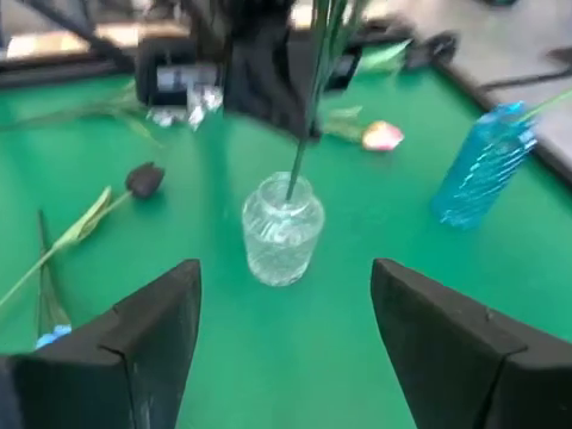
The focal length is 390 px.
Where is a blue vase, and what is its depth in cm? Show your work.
Position in the image: (499, 142)
Edge pixels: (443, 222), (524, 106)
Size in the image = sqrt((524 - 443)^2 + (222 - 106)^2) = 141 px
True size: about 13.8 cm
Distance = focal length * true size / size in the image = 390 * 13.8 / 141 = 38.2 cm
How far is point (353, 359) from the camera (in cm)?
33.4
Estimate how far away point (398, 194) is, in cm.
46.0
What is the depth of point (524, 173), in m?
0.486
